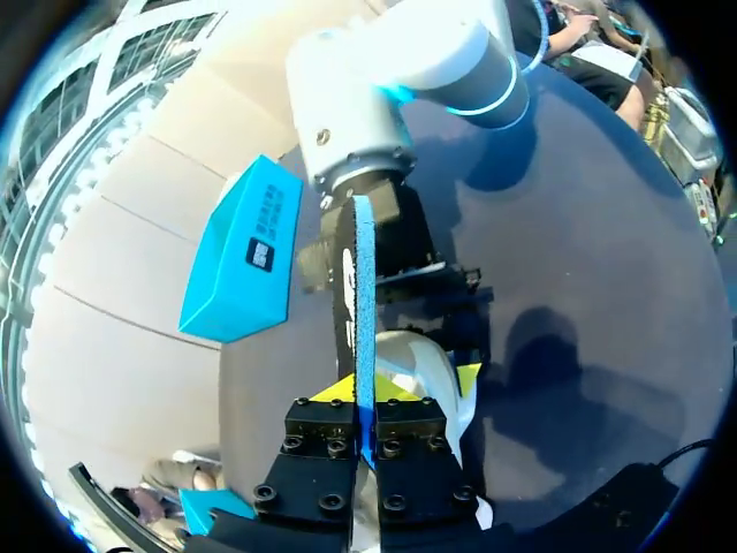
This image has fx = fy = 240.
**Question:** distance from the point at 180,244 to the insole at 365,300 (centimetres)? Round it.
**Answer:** 199cm

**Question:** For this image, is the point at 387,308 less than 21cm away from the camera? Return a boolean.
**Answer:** false

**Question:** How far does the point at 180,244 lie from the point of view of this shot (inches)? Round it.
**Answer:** 57in

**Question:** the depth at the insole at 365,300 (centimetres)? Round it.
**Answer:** 8cm

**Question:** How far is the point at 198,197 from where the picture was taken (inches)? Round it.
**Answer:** 66in

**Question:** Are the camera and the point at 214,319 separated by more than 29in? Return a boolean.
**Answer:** false

